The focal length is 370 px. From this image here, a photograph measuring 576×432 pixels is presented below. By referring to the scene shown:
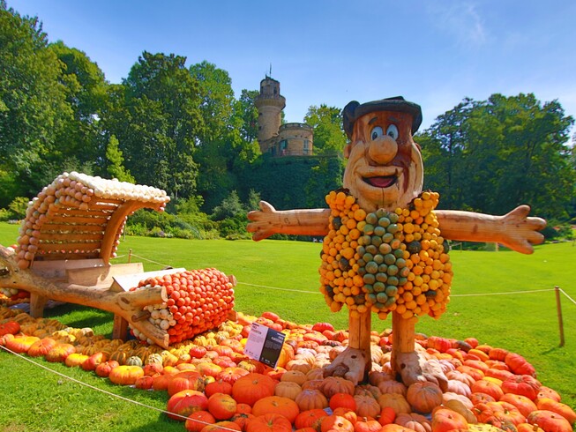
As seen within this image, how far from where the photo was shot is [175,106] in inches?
1343

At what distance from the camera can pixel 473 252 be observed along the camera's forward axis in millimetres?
19838

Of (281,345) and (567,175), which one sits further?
(567,175)

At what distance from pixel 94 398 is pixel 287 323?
3.06 metres

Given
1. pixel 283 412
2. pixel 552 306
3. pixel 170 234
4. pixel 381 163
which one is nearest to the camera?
pixel 283 412

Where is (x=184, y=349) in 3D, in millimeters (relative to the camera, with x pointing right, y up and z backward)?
(-1248, -1614, -4532)

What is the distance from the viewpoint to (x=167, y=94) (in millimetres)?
33861

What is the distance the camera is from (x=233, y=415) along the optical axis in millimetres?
3011

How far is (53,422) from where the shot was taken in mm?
2956

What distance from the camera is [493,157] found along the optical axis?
34.2 m

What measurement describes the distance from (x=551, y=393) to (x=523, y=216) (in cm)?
168

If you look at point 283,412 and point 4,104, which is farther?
point 4,104

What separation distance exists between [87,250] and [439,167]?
1456 inches

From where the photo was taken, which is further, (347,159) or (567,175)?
(567,175)

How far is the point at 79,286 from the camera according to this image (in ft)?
17.1

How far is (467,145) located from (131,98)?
107 feet

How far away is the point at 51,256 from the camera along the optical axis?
5.93 m

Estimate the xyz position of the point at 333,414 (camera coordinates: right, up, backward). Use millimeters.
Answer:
(358, -1549, -2925)

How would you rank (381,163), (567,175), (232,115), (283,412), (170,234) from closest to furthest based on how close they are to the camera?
(283,412), (381,163), (170,234), (567,175), (232,115)

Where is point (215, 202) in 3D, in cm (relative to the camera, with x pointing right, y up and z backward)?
(-709, 136, -3656)

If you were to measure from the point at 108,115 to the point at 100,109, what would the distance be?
3.27 metres

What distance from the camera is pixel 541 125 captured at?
3137 cm

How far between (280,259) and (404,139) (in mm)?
9989
